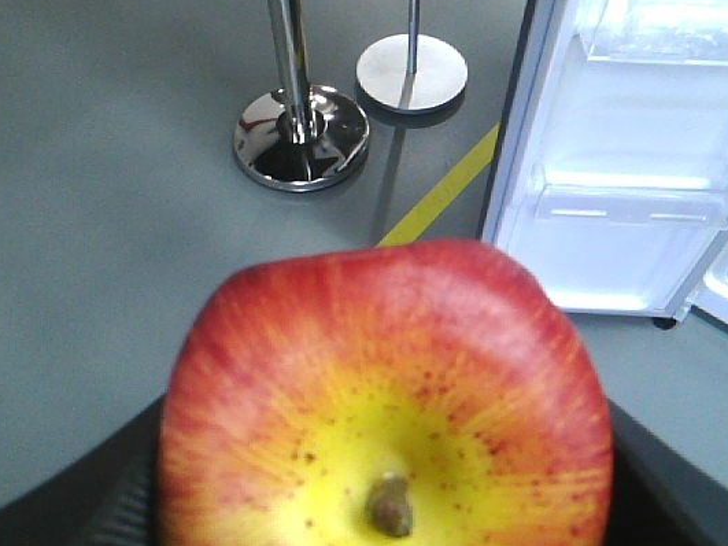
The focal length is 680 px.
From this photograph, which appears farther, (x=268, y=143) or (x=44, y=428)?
(x=268, y=143)

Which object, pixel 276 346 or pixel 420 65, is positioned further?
pixel 420 65

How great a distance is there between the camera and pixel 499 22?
1.841 metres

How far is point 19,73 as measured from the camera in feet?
5.777

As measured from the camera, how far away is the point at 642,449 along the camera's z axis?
0.093m

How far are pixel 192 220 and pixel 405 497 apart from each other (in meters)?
1.436

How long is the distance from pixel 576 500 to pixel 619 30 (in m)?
0.678

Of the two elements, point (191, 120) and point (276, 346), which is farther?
point (191, 120)

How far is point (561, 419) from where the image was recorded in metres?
0.091

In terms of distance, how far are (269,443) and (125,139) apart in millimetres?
1658

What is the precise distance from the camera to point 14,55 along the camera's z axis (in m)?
1.801

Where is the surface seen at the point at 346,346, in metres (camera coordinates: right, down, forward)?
(-0.002, 0.010, 0.092)

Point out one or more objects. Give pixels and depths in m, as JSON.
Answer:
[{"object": "apple", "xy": [384, 423], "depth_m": 0.093}]

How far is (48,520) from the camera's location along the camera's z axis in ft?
0.251

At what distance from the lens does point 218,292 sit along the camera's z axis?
4.00 inches

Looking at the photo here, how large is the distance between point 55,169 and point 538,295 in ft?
5.413

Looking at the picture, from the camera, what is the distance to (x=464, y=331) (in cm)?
9.3

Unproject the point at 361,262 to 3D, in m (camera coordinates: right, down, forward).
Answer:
(0.000, -0.002, 0.099)
